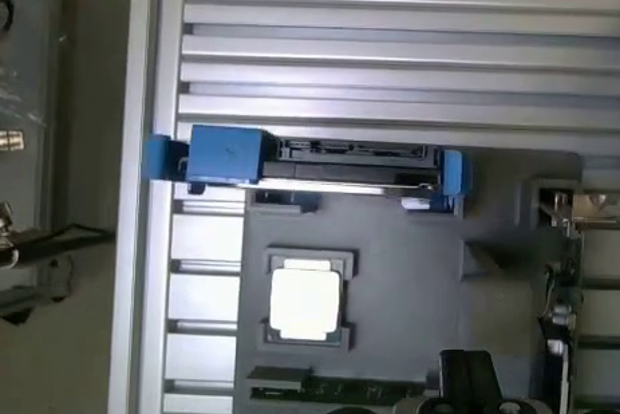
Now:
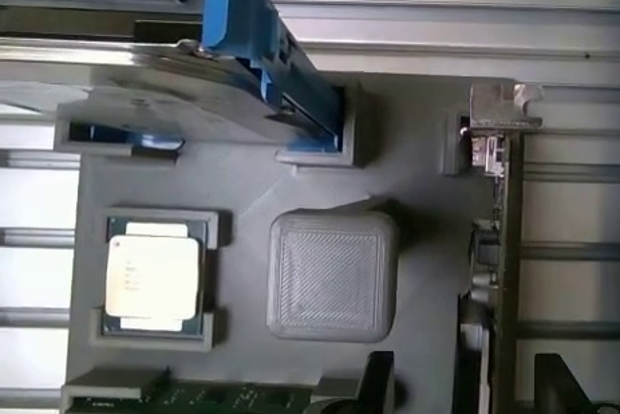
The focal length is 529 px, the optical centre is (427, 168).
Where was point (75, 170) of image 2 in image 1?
[238, 217]
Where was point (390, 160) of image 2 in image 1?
[480, 214]
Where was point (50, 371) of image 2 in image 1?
[219, 368]
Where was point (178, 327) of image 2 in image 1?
[323, 337]
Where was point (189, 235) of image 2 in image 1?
[331, 269]
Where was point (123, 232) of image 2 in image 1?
[282, 266]
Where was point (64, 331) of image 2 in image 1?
[232, 338]
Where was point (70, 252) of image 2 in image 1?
[237, 279]
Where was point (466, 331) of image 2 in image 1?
[550, 344]
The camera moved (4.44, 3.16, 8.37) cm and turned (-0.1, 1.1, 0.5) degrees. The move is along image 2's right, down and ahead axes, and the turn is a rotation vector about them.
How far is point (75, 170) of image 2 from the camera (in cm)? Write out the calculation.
In image 1: (238, 217)
Lens distortion: small
Corrected for the turn = (238, 217) rotated by (0.1, -1.1, -0.5) degrees = (227, 218)
Shift in x = 227 - 75 = 152 px
Pixels from centre = 227 - 427 = -200 px
Depth = (focal length · move right - pixels from centre · move ahead) / shift = (529 · 4.44 - (-200) · 8.37) / 152 = (2348.76 - (-1674)) / 152 = 4022.76 / 152 = 26.5 cm
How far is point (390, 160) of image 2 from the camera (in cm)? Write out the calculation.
In image 1: (480, 214)
Lens distortion: small
Corrected for the turn = (480, 214) rotated by (0.1, -1.1, -0.5) degrees = (470, 213)
Shift in x = 470 - 390 = 80 px
Pixels from centre = 470 - 427 = 43 px
Depth = (focal length · move right - pixels from centre · move ahead) / shift = (529 · 4.44 - 43 · 8.37) / 80 = (2348.76 - 359.91) / 80 = 1988.85 / 80 = 24.9 cm
